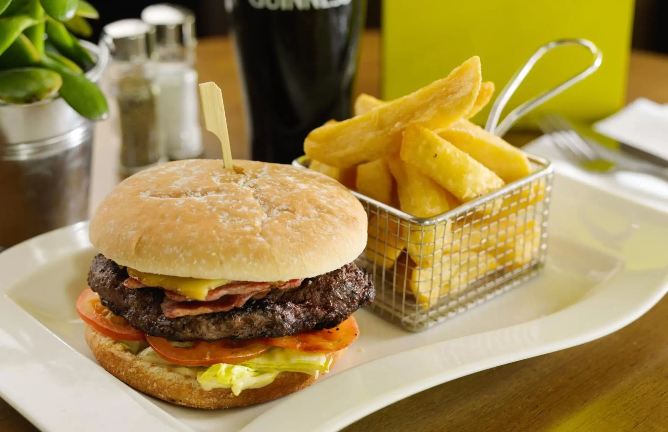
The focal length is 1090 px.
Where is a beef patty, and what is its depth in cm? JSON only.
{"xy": [242, 320], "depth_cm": 40.1}
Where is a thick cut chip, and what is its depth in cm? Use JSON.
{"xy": [395, 119], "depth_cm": 45.5}
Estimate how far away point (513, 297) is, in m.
0.501
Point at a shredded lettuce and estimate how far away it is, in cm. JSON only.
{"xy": [248, 369], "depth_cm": 41.0}
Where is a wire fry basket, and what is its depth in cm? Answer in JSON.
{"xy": [464, 234], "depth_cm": 47.3}
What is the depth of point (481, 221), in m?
0.468
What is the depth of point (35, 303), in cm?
47.1
